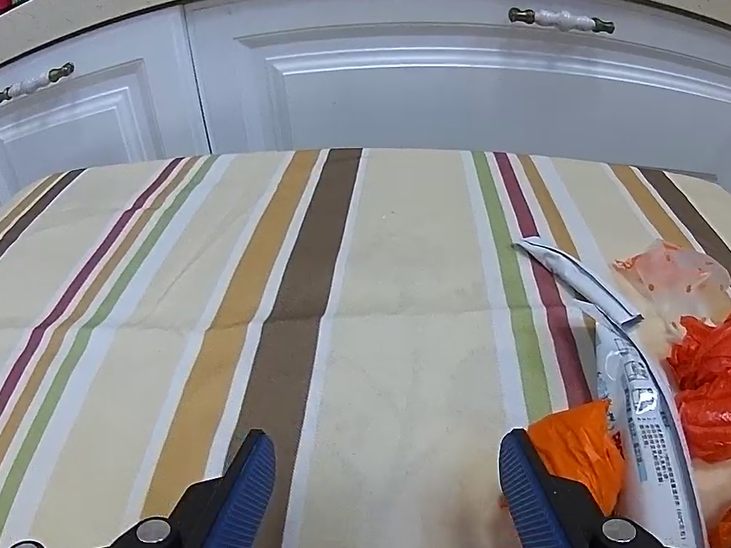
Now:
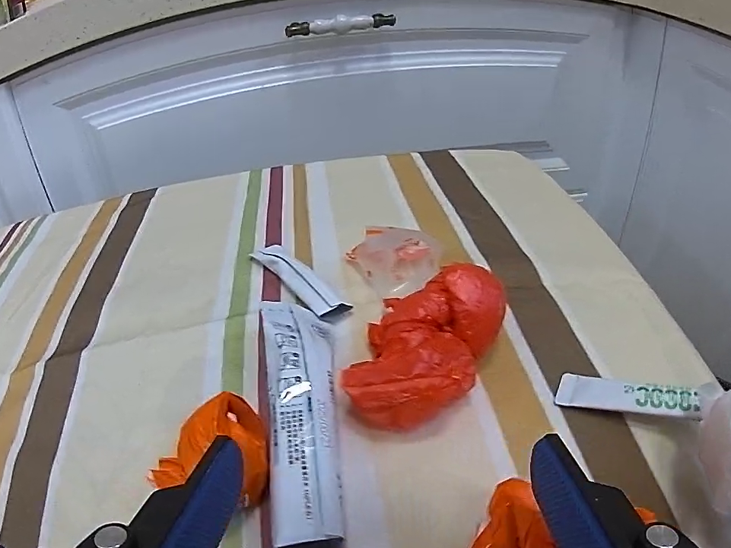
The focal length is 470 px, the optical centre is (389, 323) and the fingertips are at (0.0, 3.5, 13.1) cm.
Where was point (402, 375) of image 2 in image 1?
out of view
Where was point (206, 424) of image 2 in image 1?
[594, 429]
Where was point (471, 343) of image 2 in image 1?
out of view
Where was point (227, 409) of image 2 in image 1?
[605, 415]
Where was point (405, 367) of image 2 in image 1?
out of view
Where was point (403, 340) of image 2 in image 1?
[729, 376]
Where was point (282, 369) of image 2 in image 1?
[632, 379]
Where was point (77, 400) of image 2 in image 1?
[322, 377]
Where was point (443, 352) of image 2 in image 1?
out of view
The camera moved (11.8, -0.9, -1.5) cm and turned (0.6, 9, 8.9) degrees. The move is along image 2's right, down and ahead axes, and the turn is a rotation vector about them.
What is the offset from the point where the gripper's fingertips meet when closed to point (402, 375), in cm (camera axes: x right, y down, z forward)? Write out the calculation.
Match in image 1: out of view, so can't triangulate
Depth by eye ≈ 18.7 cm
Right of the camera = (x - centre x) * depth / focal length = (402 - 389) * 18.7 / 470 = 0.5 cm
Down from the camera = (y - centre y) * depth / focal length = (375 - 323) * 18.7 / 470 = 2.1 cm
From the fingertips = (right, down, depth) - fingertips = (0.5, 2.1, 18.7) - (0.0, 3.5, 13.1) = (0.5, -1.4, 5.6) cm
Between the fingers? no
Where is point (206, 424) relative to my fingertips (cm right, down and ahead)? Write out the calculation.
Match in image 1: (594, 429)
Lens distortion: too large to triangulate
Depth by eye ≈ 16.5 cm
Right of the camera ≈ -6.9 cm
Down from the camera ≈ 3.8 cm
From the fingertips = (right, down, depth) - fingertips = (-6.9, 3.8, 16.5) - (0.0, 3.5, 13.1) = (-6.9, 0.3, 3.4) cm
Between the fingers? no
